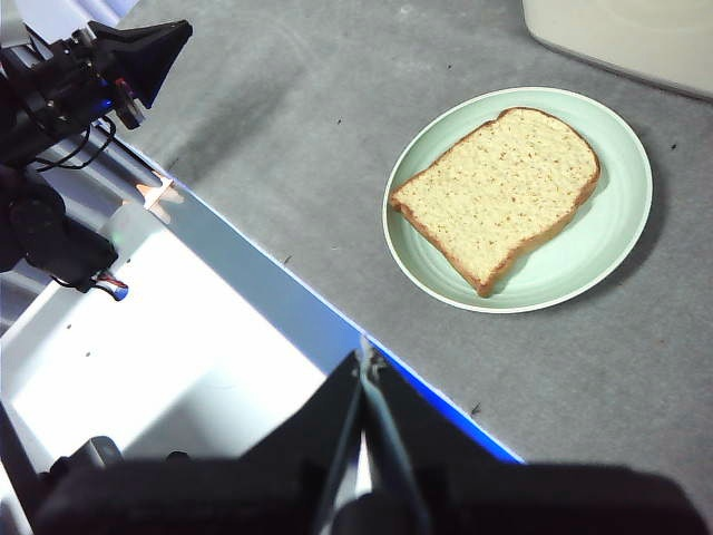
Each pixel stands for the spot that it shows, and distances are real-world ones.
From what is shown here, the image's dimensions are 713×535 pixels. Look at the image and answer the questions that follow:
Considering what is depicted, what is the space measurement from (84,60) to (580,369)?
0.43m

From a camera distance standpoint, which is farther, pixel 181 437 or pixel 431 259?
pixel 181 437

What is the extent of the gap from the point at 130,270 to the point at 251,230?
0.15 meters

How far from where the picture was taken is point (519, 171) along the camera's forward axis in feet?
1.27

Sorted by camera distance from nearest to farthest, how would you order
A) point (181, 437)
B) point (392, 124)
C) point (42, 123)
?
point (42, 123), point (181, 437), point (392, 124)

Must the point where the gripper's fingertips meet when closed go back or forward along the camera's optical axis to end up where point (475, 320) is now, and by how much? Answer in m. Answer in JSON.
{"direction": "forward", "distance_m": 0.246}

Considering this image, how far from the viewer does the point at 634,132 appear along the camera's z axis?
1.286 feet

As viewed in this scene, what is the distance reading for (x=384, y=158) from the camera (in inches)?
18.55

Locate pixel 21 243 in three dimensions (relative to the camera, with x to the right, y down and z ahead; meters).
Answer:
(-0.296, -0.019, 0.434)

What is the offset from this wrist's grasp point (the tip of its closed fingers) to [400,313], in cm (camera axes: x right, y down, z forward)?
(2.8, 1.3, 27.0)

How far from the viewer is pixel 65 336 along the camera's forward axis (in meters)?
0.53

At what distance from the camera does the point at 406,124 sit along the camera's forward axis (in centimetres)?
47.8

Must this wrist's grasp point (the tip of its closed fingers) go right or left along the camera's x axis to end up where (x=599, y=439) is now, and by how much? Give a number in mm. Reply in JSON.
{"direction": "right", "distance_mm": 148}

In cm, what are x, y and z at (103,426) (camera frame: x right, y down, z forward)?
(-24.4, 14.9, 47.0)

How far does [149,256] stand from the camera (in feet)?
1.75

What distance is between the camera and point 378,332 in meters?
0.40

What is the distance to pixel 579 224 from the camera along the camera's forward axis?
1.227 feet

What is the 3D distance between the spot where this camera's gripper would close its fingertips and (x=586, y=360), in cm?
25.6

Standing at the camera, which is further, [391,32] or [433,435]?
[391,32]

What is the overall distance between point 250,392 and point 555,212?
28.6 centimetres

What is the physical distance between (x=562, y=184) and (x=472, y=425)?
0.613 ft

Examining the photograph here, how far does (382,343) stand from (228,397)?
0.479ft

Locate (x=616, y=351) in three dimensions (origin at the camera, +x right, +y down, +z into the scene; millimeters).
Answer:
(166, 57, 335)

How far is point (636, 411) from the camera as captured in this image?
318mm

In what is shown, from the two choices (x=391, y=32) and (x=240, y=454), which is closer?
(x=240, y=454)

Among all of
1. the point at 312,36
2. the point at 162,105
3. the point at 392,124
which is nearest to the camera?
the point at 392,124

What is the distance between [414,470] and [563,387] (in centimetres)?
29.6
